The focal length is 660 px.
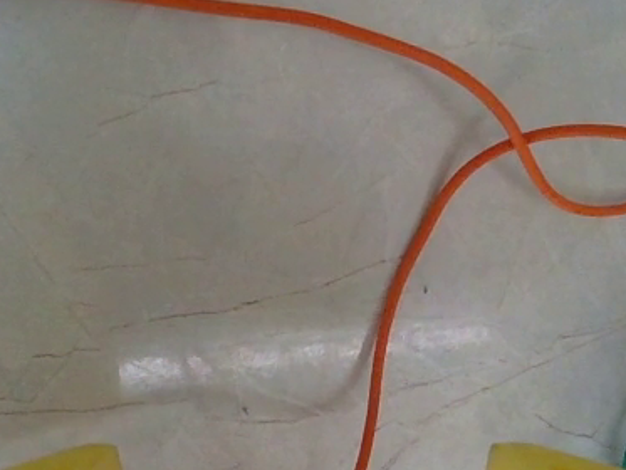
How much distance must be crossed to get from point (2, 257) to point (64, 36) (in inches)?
1.25

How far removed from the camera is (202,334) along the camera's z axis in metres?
0.10

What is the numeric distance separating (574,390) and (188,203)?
8.5cm

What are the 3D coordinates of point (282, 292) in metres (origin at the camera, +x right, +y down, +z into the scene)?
(-0.005, 0.009, 0.105)

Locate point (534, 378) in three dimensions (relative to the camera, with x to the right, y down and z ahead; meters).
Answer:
(0.042, 0.027, 0.127)

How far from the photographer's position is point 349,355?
11.3cm

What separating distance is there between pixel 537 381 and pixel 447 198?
45mm

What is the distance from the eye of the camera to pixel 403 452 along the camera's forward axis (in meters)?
0.12

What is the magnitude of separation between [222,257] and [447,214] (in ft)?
0.12

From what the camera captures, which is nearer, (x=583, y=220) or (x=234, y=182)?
(x=234, y=182)

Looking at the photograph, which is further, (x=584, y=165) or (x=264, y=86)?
(x=584, y=165)

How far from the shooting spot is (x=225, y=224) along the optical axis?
98 mm

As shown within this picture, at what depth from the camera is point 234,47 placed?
0.09 m

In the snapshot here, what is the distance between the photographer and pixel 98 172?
0.297 feet

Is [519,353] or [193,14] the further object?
[519,353]

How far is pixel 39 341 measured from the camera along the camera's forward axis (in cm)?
9.6

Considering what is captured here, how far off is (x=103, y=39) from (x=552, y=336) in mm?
94

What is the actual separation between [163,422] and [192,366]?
1.1 cm

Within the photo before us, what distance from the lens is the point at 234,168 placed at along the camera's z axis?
0.315ft

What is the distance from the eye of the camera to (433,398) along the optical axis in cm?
12.1

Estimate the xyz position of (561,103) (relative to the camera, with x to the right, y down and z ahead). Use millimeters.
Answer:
(41, -22, 108)
